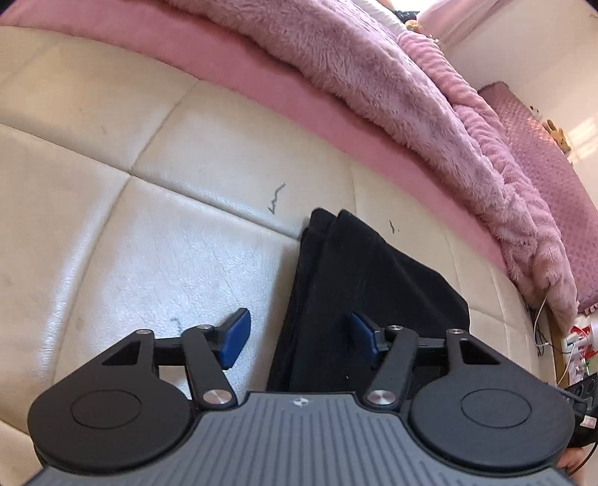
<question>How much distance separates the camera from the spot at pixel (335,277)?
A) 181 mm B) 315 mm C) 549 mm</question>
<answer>A)</answer>
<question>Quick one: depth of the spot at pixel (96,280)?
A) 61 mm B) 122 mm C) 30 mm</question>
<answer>B)</answer>
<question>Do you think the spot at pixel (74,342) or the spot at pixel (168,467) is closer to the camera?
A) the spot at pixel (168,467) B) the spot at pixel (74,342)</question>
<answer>A)</answer>
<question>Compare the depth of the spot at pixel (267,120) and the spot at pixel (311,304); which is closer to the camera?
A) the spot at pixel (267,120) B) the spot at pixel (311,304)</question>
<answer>B)</answer>
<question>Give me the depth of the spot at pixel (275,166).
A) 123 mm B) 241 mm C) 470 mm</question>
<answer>B)</answer>
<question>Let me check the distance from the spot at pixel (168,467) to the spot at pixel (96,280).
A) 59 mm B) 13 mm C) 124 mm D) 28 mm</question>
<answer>C)</answer>
